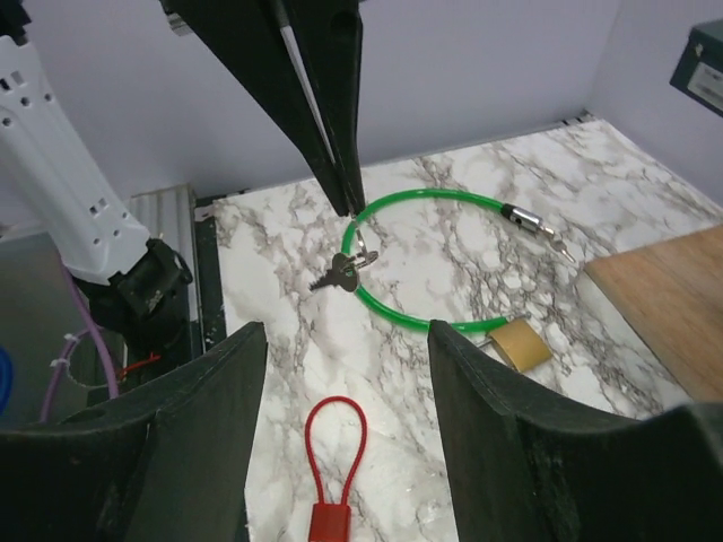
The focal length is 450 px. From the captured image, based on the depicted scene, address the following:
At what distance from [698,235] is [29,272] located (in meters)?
0.912

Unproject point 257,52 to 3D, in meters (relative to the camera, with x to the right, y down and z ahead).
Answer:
(-0.030, -0.061, 0.122)

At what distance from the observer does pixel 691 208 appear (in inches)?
25.21

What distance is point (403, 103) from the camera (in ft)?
2.392

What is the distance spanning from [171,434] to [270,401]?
41.7cm

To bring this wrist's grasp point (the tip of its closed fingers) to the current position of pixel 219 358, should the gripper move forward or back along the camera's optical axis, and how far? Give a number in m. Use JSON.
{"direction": "back", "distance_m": 0.041}

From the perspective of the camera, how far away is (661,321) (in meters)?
0.501

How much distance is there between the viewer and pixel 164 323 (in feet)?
1.608

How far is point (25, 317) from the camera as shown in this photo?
55.4 cm

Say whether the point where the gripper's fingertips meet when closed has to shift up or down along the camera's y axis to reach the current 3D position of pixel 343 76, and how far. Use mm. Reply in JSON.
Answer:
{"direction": "up", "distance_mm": 80}

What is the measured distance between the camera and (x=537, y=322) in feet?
1.714

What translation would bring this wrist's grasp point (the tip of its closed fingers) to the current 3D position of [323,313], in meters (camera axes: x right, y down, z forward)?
(-0.044, 0.029, 0.395)

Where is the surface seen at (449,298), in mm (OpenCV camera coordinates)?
(105, 31, 550)

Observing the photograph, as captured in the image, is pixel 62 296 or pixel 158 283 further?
pixel 62 296

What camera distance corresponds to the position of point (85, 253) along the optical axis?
14.89 inches

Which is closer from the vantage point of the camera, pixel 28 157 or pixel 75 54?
pixel 28 157

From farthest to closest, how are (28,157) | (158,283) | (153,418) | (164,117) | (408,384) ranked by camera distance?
(164,117), (408,384), (158,283), (28,157), (153,418)

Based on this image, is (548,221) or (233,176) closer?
(548,221)

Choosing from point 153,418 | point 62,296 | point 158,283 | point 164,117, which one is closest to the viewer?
point 153,418

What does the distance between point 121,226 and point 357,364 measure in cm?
27.4

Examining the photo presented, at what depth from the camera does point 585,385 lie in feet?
1.535

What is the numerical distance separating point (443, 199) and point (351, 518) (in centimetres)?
45.4

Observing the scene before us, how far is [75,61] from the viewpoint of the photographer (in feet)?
1.802

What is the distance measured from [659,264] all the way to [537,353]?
0.222 m

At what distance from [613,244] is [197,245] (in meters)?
0.583

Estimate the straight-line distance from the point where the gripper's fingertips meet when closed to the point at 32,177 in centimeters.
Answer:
30.8

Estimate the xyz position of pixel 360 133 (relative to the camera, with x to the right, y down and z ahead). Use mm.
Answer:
(-6, -235, 745)
